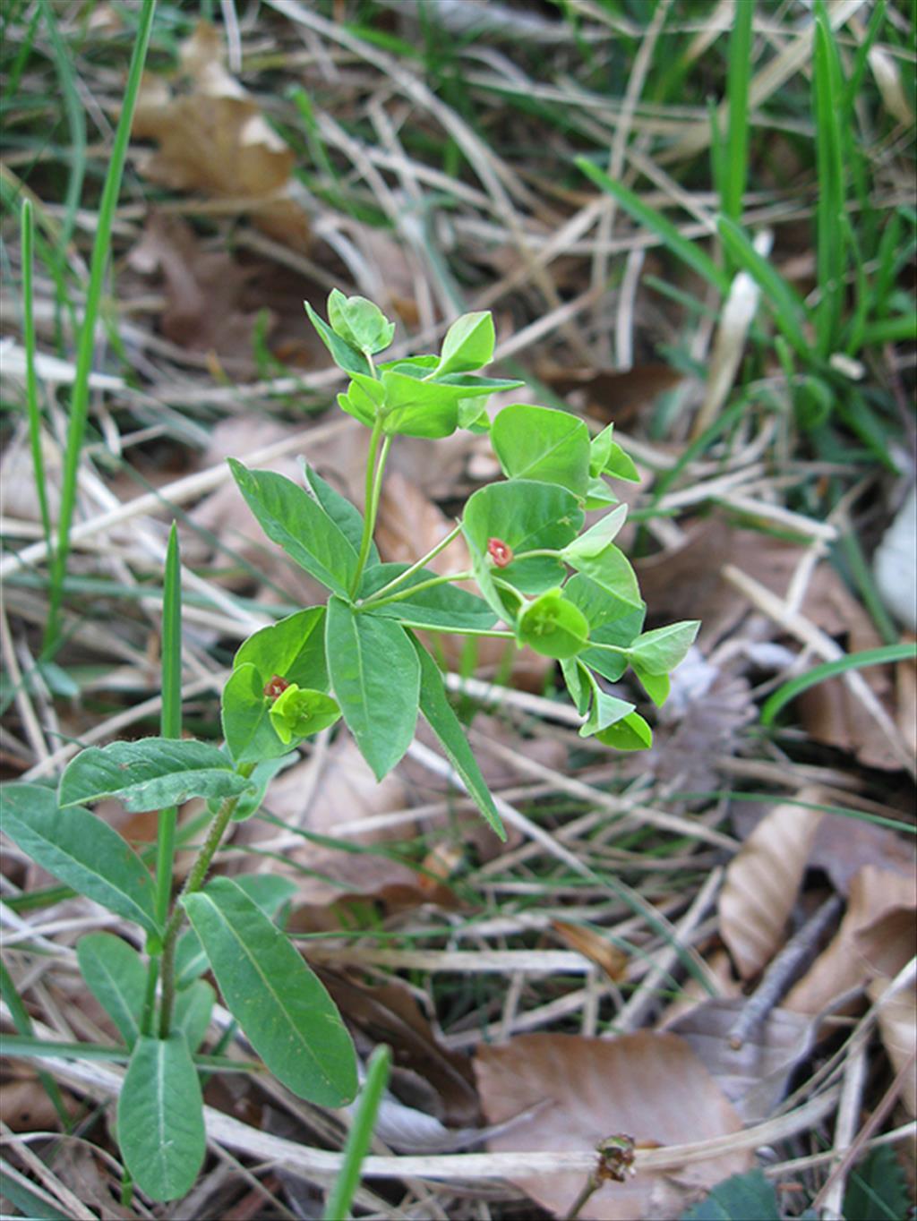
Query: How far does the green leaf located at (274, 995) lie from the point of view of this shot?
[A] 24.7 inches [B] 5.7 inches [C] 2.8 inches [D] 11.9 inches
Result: [D] 11.9 inches
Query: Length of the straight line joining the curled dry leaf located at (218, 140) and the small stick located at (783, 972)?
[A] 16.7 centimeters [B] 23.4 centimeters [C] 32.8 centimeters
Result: [C] 32.8 centimeters
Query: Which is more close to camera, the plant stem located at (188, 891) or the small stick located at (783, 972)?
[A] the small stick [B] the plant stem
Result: [B] the plant stem
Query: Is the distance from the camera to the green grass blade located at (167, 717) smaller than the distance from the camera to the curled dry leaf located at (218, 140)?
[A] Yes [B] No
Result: [A] Yes
